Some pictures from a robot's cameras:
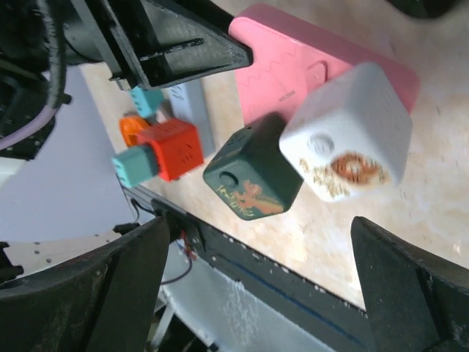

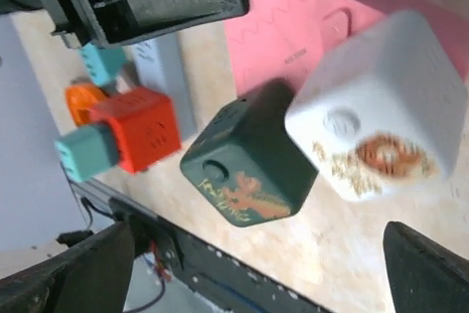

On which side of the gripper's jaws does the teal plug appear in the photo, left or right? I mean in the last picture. Left.
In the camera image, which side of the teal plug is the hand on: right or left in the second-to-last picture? Right.
